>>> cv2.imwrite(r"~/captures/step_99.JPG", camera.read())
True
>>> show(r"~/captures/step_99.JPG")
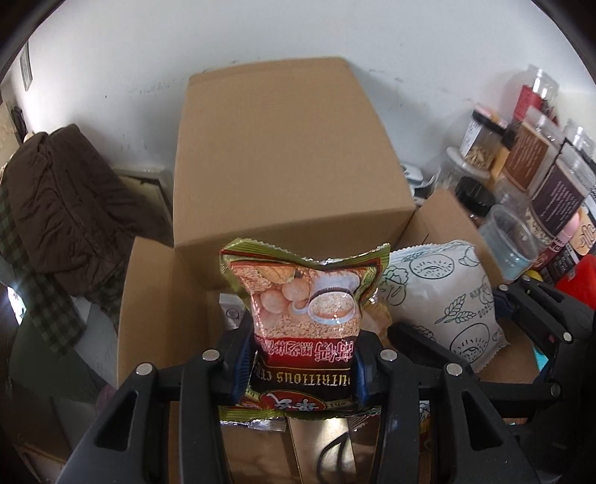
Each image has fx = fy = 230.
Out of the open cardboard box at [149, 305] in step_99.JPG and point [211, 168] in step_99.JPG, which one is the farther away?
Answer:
point [211, 168] in step_99.JPG
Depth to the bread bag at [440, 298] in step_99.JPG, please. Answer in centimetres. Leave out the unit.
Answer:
9.4
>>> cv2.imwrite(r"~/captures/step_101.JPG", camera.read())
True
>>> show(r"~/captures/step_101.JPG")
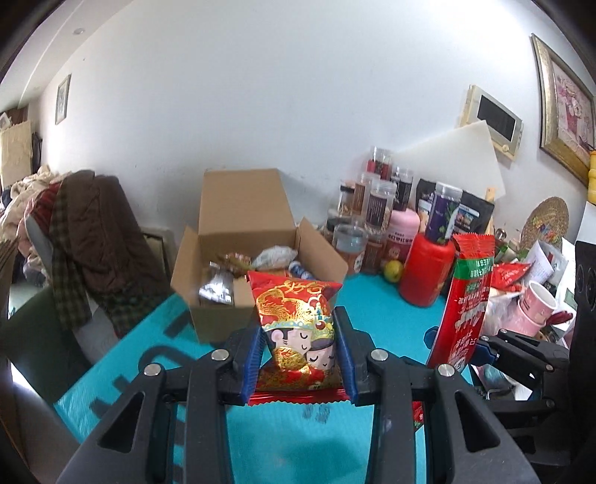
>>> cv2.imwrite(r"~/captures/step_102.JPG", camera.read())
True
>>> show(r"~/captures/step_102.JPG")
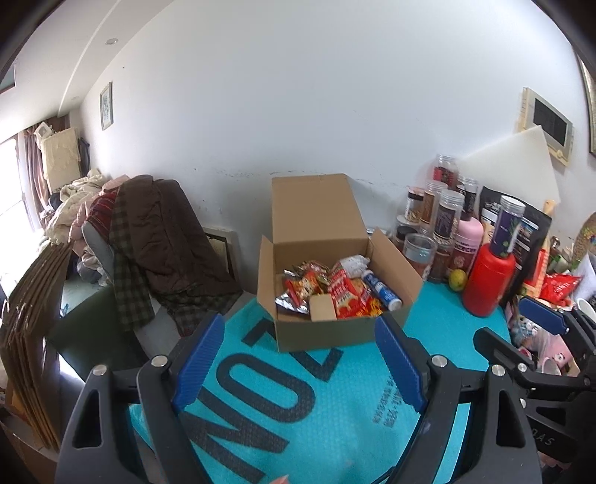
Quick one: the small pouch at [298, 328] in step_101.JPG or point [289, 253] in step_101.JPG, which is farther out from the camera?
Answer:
point [289, 253] in step_101.JPG
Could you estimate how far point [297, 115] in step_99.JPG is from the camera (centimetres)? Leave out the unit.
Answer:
21.1
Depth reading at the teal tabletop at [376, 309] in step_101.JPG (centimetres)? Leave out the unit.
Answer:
44.8
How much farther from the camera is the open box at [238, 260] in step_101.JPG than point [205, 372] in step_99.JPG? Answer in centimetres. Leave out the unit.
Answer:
38.2
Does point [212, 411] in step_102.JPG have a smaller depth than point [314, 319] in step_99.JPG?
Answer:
No.
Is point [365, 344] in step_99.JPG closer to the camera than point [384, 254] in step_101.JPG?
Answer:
Yes.
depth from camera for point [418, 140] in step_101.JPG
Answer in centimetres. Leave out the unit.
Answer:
52.5
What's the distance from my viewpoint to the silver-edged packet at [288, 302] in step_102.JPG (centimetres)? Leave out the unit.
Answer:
43.0
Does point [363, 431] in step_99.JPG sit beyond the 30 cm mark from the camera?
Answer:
No.
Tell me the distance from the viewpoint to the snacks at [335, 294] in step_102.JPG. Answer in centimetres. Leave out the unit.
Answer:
43.6
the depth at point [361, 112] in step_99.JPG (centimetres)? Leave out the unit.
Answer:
21.9
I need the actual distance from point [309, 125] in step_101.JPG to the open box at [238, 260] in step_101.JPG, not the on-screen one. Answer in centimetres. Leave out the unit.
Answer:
43.6
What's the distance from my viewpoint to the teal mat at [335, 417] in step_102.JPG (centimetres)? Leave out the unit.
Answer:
26.2
